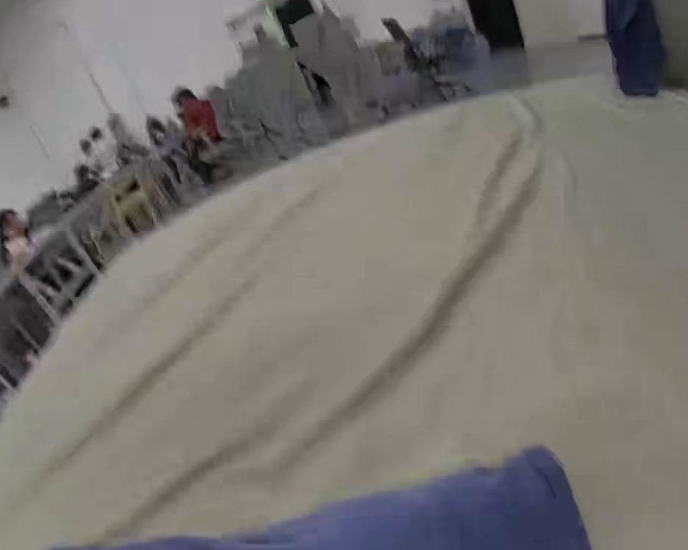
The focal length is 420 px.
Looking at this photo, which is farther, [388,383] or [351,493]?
[388,383]

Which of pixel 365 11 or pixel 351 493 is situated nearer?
pixel 351 493

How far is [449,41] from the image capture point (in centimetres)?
542.8

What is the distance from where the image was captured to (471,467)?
271mm

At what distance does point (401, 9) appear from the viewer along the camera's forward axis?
6.00 meters

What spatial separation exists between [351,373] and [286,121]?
3905 mm

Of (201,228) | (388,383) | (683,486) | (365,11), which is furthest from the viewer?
(365,11)

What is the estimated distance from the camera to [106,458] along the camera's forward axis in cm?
52.0

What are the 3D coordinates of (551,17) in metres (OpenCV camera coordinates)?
(3.065, -4.526, 5.701)

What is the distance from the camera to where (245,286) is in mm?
742

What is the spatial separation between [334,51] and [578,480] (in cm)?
303.1

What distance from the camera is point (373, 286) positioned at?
54.6 centimetres

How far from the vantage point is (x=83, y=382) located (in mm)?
799

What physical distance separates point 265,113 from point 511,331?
13.268 ft

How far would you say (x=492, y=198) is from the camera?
24.40 inches

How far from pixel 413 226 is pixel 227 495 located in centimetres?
46.1

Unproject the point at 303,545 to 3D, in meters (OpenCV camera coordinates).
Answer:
(-0.039, 0.194, 0.265)

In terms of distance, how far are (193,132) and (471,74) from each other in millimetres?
3774

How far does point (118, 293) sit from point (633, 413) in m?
1.40

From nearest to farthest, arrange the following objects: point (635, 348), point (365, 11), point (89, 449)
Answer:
point (635, 348) → point (89, 449) → point (365, 11)

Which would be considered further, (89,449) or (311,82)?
(311,82)

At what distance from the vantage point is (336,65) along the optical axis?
2.79 metres

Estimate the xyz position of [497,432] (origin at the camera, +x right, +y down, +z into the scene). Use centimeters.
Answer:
(11.6, 11.8, 28.6)
